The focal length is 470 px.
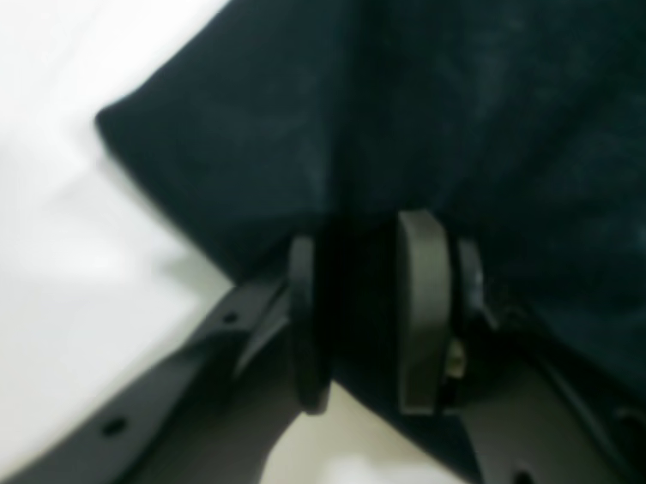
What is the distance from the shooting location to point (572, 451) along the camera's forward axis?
57mm

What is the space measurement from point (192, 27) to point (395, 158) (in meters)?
0.057

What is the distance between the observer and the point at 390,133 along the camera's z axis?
116 mm

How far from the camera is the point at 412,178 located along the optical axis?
116 mm

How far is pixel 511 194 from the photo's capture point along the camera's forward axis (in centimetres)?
11.7

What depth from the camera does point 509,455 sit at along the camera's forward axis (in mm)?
75

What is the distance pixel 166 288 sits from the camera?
0.398 ft

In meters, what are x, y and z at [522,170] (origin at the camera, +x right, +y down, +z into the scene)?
(0.052, -0.019, 0.117)

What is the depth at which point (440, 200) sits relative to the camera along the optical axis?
4.59 inches

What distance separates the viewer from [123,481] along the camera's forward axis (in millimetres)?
53

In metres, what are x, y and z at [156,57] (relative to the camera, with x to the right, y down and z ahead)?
(-0.039, -0.043, 0.119)

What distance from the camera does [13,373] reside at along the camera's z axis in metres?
0.125

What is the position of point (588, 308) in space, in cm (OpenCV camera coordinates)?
(7.2, 1.8, 11.7)
